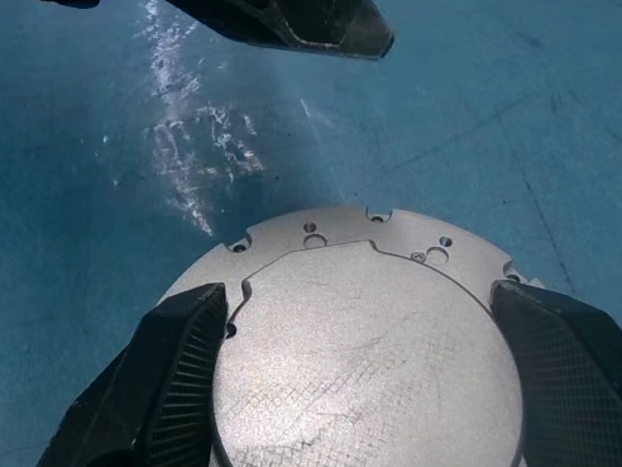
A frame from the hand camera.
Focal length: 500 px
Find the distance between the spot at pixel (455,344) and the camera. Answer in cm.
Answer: 9 cm
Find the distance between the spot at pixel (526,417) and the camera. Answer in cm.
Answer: 9 cm
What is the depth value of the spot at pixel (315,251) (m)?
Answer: 0.11 m
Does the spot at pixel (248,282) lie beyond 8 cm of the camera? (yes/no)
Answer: Yes
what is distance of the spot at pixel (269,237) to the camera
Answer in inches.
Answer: 4 in
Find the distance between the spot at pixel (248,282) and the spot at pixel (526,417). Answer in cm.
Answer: 6 cm
